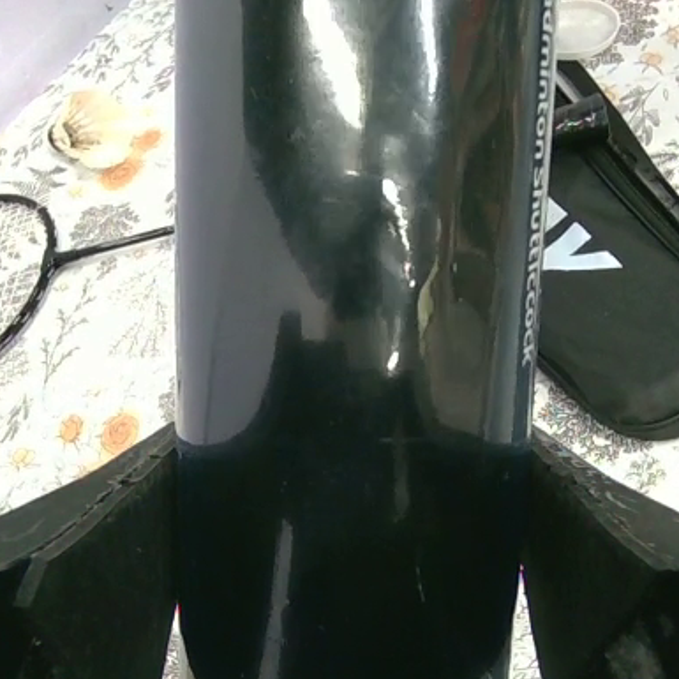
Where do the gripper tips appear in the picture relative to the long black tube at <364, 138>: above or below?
below
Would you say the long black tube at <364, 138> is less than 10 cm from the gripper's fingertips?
yep
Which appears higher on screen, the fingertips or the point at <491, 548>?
the fingertips
